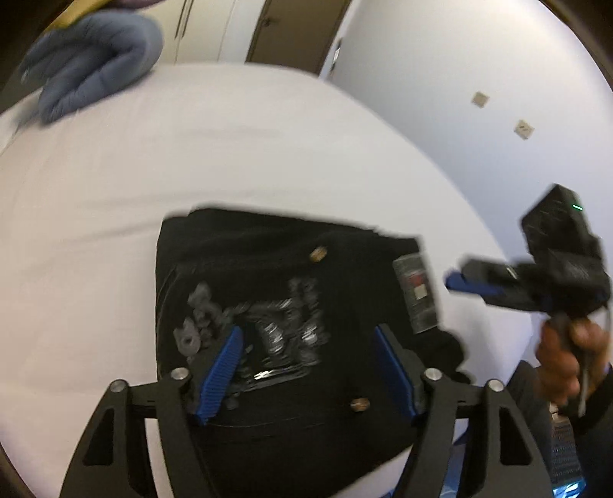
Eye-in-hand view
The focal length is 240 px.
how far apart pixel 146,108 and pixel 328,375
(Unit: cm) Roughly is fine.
64 cm
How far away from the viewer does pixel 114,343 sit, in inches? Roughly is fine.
5 in
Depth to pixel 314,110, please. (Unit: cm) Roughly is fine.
55 cm
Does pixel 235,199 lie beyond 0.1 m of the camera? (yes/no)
yes
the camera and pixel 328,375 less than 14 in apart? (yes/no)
yes
